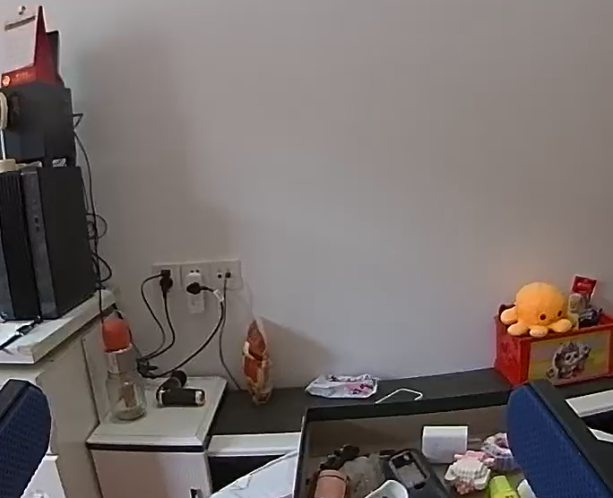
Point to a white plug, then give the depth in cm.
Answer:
[442, 442], 55.7 cm

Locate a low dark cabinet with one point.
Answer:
(467, 391)

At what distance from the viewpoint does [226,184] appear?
4.910ft

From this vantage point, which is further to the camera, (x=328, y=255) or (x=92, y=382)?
(x=328, y=255)

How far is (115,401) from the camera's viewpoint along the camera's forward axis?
4.288 ft

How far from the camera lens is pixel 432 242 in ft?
4.976

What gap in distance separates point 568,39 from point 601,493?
1682 mm

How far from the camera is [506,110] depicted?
146.4 centimetres

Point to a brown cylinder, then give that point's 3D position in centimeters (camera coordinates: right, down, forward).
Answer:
(328,496), at (2.2, 22.3, 46.3)

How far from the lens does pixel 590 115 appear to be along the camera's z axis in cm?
146.4

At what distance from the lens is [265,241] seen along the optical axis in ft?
4.983

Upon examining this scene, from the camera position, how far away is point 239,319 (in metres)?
1.547

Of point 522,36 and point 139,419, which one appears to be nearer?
point 139,419

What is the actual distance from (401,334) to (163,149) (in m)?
0.849

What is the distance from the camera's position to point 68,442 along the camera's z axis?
1.123m

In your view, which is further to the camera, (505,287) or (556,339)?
(505,287)

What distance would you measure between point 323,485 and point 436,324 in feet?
3.710

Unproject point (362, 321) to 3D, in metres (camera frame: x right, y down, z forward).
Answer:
(0.159, 0.204, 1.550)

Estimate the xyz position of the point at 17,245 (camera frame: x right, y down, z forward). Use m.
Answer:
(-0.679, -0.002, 1.179)

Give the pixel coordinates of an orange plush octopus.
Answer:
[536,308]

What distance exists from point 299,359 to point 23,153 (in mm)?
936
